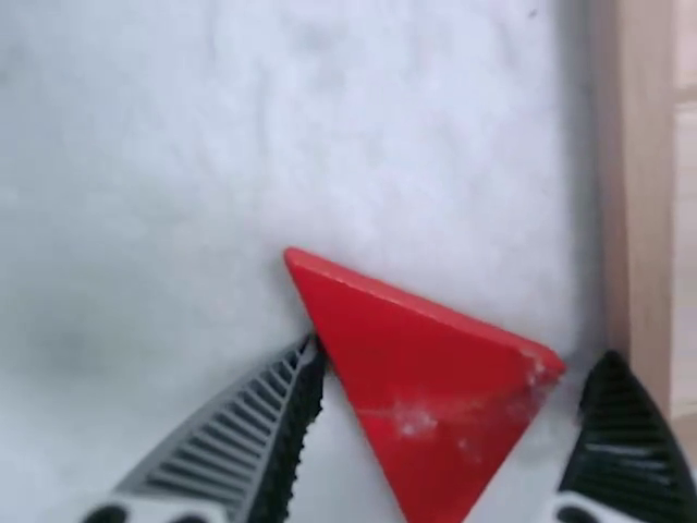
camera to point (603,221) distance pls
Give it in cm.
Roughly 11.2 centimeters
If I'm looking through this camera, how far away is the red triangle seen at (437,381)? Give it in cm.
Roughly 11.7 centimeters
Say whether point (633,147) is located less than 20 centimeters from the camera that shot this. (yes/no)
Yes
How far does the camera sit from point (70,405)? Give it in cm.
Roughly 12.6 centimeters
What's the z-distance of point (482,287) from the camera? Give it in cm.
Roughly 11.7 centimeters
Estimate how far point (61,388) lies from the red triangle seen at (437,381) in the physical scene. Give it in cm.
Roughly 9.4 centimeters
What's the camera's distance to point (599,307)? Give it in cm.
Roughly 12.1 centimeters
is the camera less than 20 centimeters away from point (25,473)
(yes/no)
Yes
